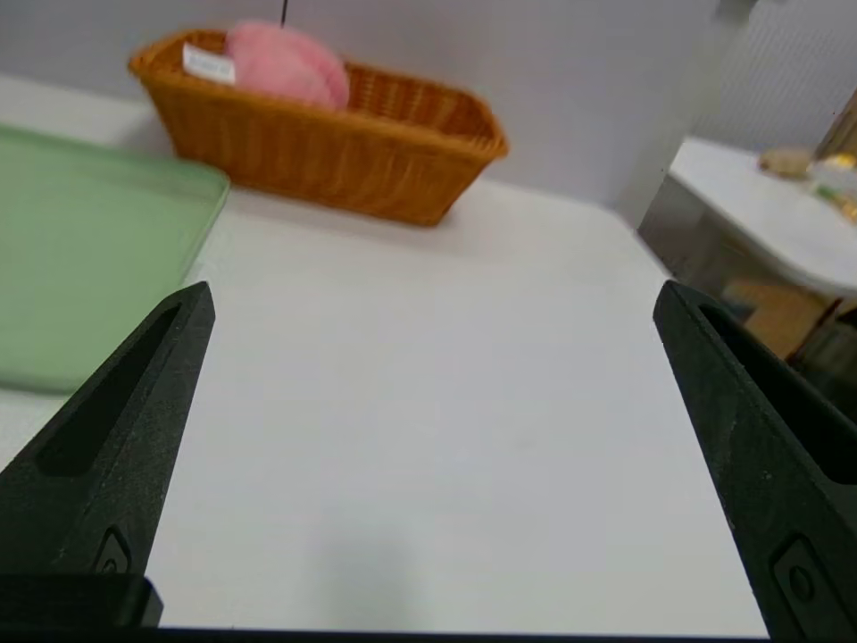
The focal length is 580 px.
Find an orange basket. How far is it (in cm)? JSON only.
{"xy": [333, 161], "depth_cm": 44.8}
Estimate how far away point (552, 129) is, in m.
0.61
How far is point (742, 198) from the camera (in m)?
0.86
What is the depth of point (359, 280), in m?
0.40
